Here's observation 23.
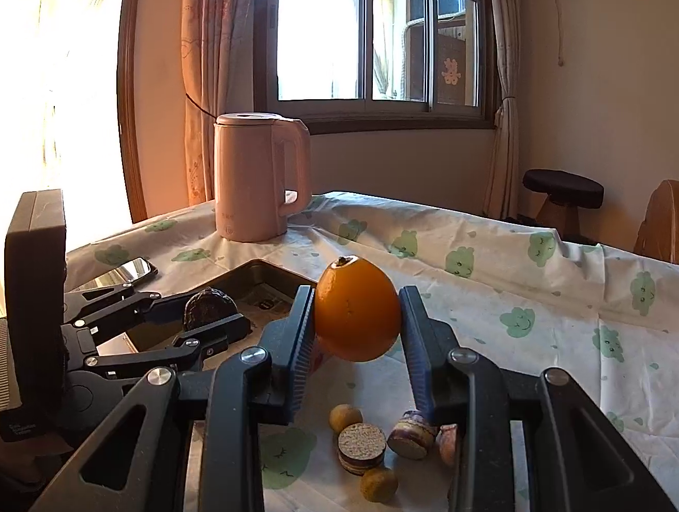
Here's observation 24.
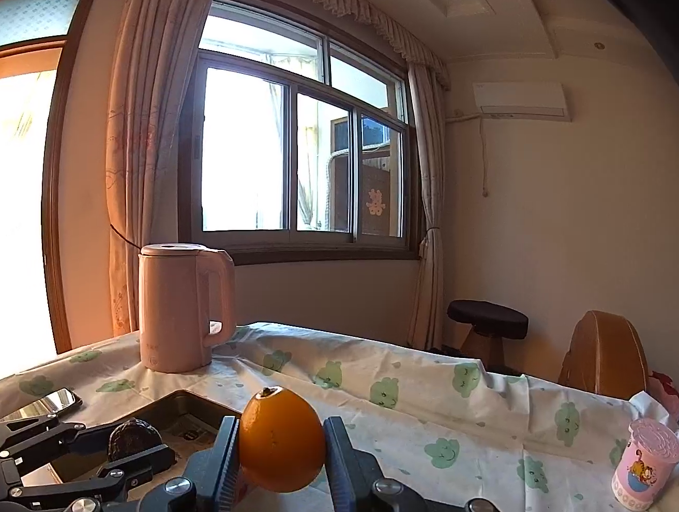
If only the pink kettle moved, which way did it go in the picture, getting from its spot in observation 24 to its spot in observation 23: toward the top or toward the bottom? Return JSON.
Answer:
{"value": "toward the top"}
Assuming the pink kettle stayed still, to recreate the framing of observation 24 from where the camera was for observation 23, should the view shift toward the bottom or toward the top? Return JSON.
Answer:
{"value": "toward the top"}
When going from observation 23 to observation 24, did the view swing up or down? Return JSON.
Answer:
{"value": "up"}
